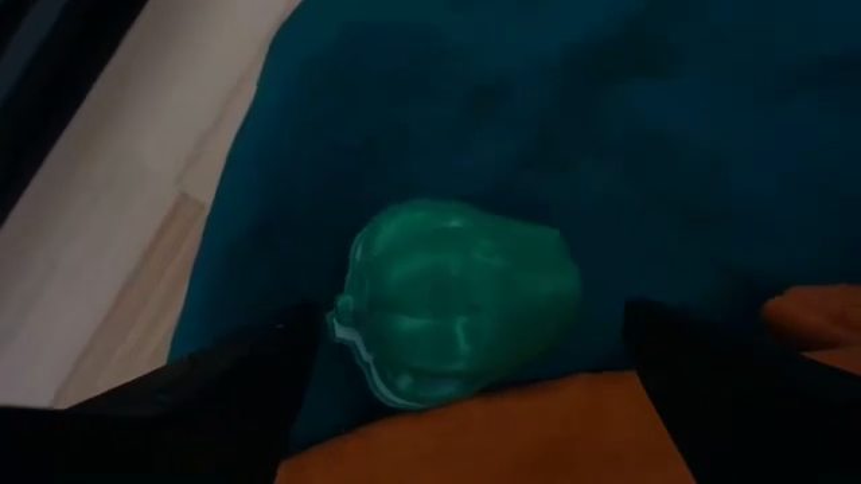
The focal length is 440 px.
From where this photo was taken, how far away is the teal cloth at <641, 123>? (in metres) 0.120 m
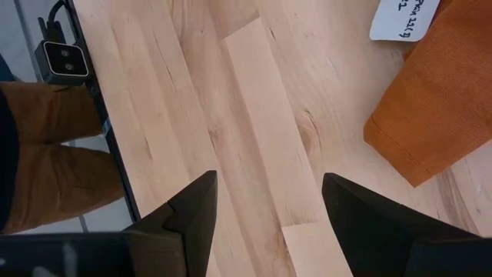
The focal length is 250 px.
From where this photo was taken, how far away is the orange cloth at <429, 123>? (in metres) 0.152 m
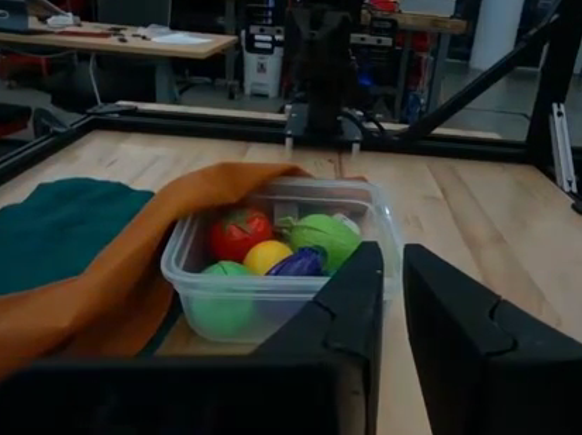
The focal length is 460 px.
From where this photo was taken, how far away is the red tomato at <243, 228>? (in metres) 0.383 m
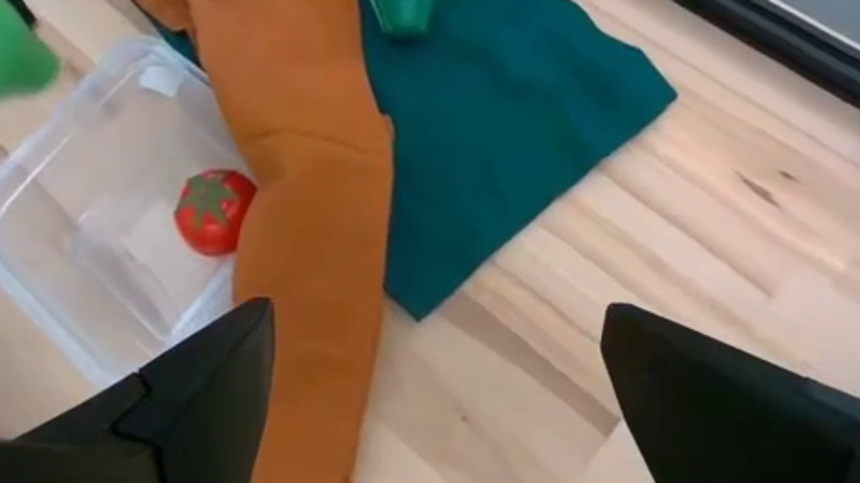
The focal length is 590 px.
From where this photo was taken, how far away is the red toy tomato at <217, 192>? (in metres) 0.352 m
